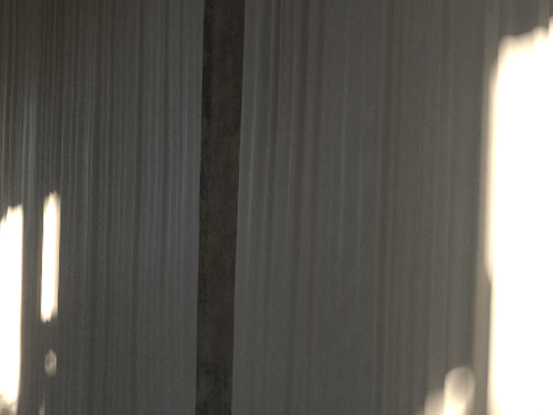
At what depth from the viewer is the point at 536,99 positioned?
10.3 m

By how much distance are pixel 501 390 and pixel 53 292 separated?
9617 millimetres

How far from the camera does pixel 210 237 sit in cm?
1472

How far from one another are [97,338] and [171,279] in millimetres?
2266

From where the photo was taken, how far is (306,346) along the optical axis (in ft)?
40.9

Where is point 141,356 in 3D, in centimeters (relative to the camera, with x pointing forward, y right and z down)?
(1559, -183, 200)

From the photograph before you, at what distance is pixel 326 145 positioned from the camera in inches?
499

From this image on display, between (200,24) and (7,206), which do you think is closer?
(200,24)

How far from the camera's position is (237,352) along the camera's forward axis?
44.7ft

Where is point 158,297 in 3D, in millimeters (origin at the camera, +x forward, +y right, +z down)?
(15235, -1555, 1171)

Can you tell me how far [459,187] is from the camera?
10.9 metres

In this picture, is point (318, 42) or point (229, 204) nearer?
point (318, 42)

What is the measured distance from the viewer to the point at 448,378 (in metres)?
10.6

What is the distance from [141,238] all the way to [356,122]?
462 cm

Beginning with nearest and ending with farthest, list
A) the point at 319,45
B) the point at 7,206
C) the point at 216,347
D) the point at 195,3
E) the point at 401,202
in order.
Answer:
the point at 401,202 → the point at 319,45 → the point at 216,347 → the point at 195,3 → the point at 7,206

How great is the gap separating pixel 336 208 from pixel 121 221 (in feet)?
16.1

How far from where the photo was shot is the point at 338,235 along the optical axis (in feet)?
40.5

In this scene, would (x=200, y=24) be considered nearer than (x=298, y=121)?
No

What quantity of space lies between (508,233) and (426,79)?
1901 mm

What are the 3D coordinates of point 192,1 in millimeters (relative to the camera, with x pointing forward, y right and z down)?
(15395, -1097, -2579)

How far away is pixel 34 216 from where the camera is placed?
18.9 metres

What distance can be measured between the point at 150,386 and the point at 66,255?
11.3 feet

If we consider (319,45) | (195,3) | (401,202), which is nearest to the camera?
(401,202)
